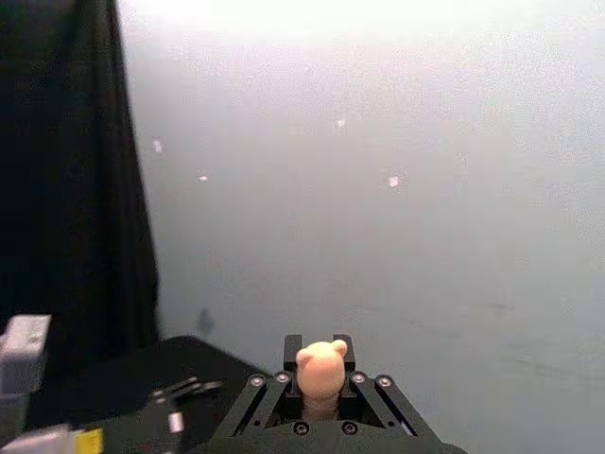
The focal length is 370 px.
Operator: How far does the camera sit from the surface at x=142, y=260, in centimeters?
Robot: 94.7
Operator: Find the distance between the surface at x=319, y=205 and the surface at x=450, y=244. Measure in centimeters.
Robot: 20.5
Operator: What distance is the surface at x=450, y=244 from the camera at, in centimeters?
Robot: 44.2
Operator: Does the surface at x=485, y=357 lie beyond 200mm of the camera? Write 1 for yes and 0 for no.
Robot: 1
